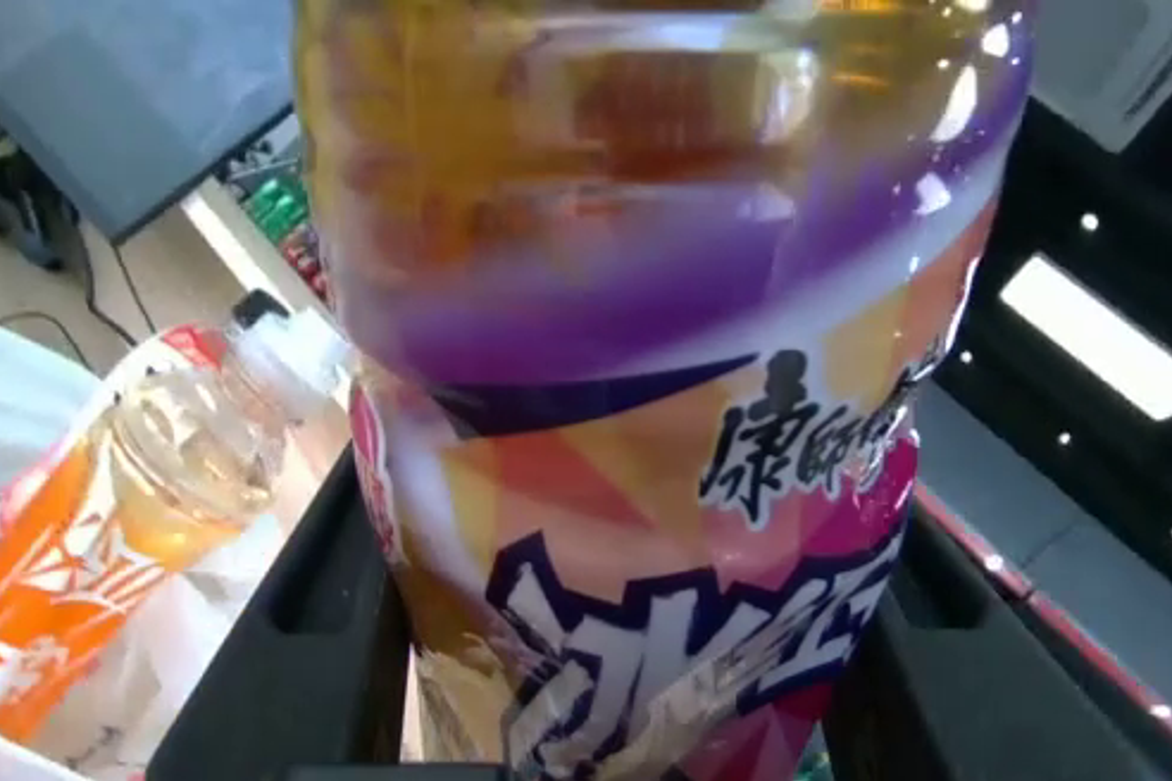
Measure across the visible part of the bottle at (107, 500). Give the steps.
Physical size ~ 6.0 cm
Endpoints: (62, 453), (176, 571)
Apparent size = sqrt((176 - 62)**2 + (571 - 453)**2) = 164 px
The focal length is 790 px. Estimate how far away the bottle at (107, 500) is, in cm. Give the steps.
Distance from the camera = focal length * physical size / apparent size = 790 * 6.0 / 164 = 28.9 cm
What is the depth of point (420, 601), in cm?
8.3
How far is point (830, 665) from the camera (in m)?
0.082
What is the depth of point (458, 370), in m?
0.064
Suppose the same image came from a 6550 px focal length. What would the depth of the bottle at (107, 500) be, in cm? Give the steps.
Distance from the camera = focal length * physical size / apparent size = 6550 * 6.0 / 164 = 239.6 cm
